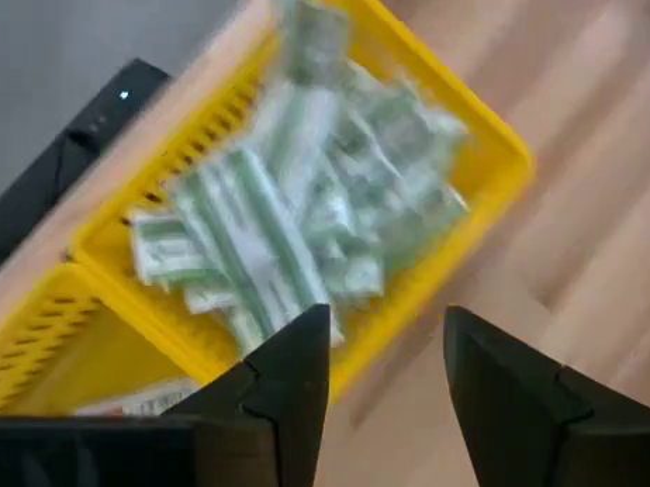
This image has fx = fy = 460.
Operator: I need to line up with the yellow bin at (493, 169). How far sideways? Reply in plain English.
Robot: Looks like 2.0 inches to the right.
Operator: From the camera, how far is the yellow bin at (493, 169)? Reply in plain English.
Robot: It's 7.6 inches away.
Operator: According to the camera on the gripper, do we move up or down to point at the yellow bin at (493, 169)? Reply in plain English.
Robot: Go up to aim at the yellow bin at (493, 169).
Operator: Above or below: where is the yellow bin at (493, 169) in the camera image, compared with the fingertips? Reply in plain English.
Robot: In the camera image, the yellow bin at (493, 169) is above the fingertips.
